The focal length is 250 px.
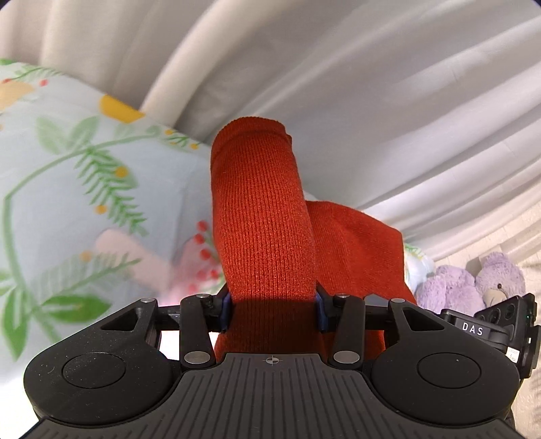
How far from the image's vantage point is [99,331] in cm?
6.2

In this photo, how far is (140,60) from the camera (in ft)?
0.76

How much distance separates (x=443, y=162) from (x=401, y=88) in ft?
0.67

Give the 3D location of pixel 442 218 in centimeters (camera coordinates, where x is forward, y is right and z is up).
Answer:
(56.1, 46.0, 1.2)

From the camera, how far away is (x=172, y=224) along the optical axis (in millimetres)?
242

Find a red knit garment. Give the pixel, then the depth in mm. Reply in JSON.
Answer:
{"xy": [260, 216], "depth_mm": 124}

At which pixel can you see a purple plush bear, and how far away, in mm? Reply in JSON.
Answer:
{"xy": [473, 287], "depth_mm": 495}

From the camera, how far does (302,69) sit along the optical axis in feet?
0.91

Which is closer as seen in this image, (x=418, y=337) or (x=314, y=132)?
(x=418, y=337)

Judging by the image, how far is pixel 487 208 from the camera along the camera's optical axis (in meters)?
0.52

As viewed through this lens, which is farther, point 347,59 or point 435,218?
point 435,218

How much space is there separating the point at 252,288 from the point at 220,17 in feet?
0.79

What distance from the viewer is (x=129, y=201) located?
219 millimetres

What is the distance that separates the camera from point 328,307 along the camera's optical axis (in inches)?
4.13

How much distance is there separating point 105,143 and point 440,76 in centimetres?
44.2

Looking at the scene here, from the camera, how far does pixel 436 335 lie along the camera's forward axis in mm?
62

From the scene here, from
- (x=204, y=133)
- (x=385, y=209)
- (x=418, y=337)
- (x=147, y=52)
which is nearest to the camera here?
(x=418, y=337)

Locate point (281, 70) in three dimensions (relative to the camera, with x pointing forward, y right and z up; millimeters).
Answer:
(280, 13, 196)

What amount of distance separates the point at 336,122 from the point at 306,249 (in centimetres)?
29.8
